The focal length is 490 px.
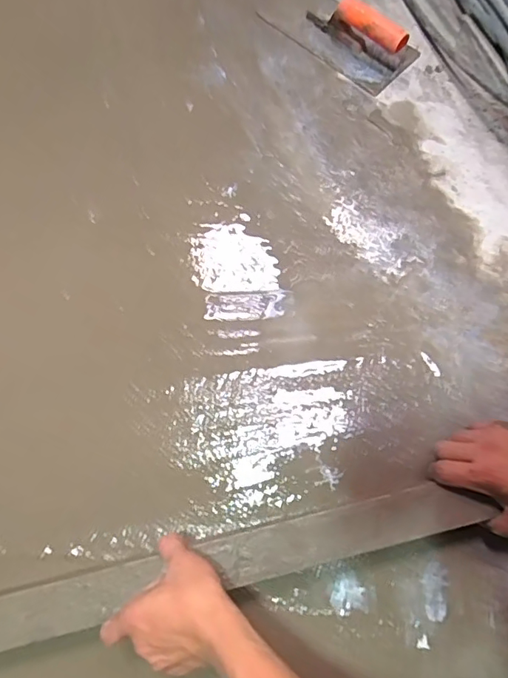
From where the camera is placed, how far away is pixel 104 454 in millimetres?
584

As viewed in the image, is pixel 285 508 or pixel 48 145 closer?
pixel 285 508

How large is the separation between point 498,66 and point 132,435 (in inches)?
26.85

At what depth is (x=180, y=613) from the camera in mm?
431

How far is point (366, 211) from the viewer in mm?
630

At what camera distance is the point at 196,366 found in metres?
0.590

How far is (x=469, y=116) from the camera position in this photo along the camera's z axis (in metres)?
0.663

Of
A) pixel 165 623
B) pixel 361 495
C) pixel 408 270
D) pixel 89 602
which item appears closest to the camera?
pixel 165 623

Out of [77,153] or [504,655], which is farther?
[77,153]

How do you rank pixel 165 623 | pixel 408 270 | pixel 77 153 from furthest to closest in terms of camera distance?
1. pixel 77 153
2. pixel 408 270
3. pixel 165 623

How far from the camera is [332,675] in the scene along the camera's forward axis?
502 mm

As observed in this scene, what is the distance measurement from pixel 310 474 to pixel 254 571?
0.112m

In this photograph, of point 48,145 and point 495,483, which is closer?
point 495,483

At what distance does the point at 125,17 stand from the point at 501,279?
0.692 meters

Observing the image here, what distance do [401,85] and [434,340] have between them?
39.2 centimetres

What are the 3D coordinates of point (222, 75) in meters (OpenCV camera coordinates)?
(-0.048, -0.401, 0.710)

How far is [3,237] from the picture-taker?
0.661m

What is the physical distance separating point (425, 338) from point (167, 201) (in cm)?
38.1

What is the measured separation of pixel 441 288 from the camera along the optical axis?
59.8cm

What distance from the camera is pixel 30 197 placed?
2.223ft

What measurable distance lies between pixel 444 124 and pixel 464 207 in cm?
13.8

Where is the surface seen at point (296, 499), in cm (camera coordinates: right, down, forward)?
(4.7, 16.9, 54.6)

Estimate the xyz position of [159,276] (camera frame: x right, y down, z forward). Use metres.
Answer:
(-0.119, -0.081, 0.621)
